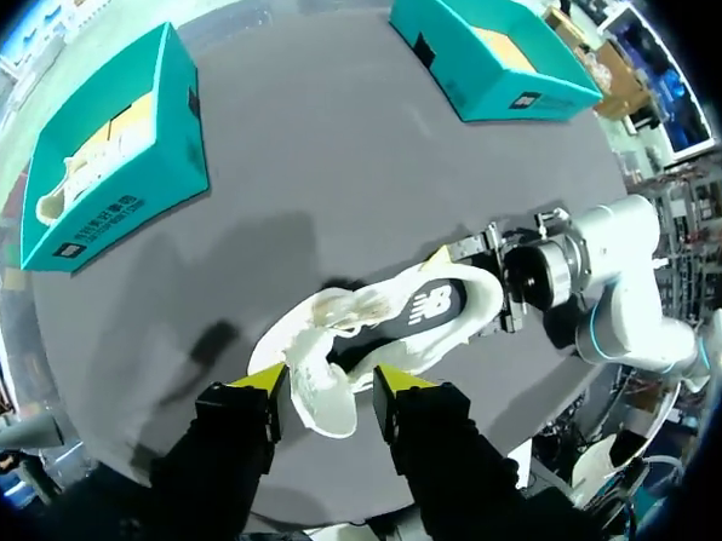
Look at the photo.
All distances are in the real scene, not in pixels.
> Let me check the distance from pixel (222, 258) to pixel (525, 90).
About 50.2 cm.
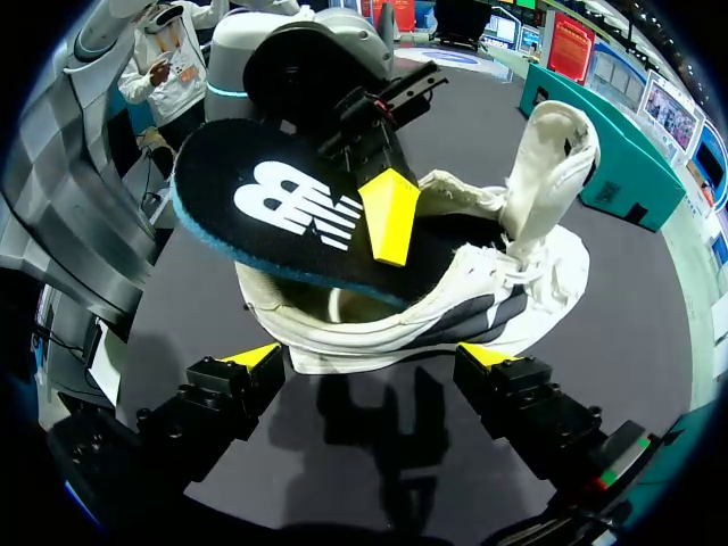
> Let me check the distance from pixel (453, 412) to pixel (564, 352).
About 12.6 cm.
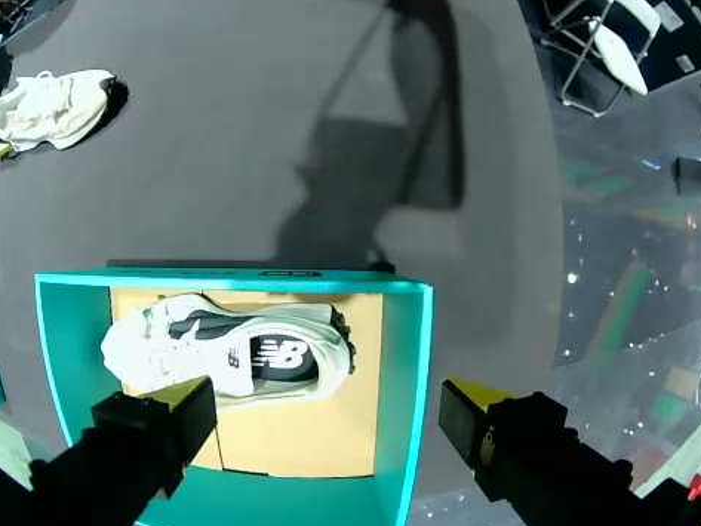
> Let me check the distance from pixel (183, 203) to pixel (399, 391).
About 32.3 cm.
